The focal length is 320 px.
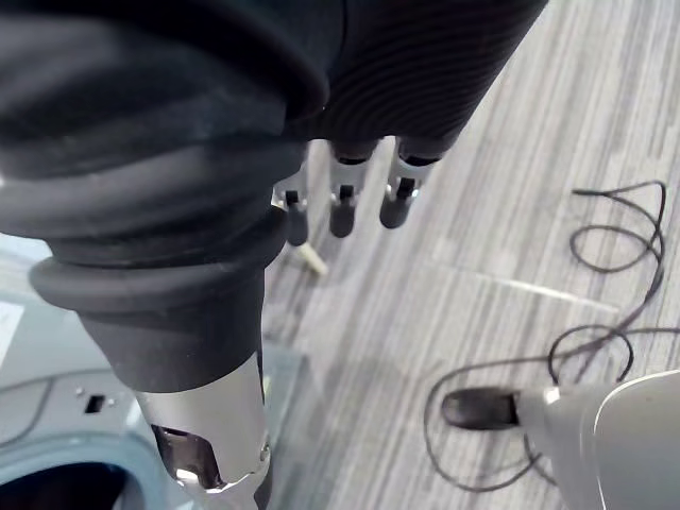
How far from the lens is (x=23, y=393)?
220 mm

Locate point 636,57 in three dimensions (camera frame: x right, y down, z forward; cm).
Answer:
(63.2, -43.0, 64.7)

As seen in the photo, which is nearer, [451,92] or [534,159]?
[451,92]

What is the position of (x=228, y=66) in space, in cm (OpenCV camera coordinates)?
(-1.3, -2.6, 4.3)

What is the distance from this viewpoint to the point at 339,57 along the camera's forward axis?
6.2 cm

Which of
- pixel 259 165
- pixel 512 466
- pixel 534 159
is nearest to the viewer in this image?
pixel 259 165

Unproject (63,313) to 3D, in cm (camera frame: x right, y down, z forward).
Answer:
(-23.5, 4.2, 28.4)

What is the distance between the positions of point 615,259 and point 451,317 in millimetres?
299

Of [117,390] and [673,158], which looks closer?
[117,390]

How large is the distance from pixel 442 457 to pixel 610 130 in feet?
2.301

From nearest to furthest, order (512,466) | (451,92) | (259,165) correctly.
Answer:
(259,165), (451,92), (512,466)

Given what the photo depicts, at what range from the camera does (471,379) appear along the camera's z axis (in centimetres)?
58.8

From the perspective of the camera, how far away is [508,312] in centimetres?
59.8

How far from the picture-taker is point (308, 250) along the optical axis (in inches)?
24.63

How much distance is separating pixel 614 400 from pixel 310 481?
0.546 m

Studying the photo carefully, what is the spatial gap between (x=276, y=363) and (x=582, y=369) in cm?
52.0

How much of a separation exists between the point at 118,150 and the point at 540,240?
71.5 cm

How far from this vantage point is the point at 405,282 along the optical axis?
67.1 cm

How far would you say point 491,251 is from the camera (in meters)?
0.635

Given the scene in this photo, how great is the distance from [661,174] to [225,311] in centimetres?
83.1

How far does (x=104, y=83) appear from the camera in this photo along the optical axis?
36mm

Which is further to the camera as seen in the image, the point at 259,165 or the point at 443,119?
the point at 443,119

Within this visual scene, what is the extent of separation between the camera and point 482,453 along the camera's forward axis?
55.4cm
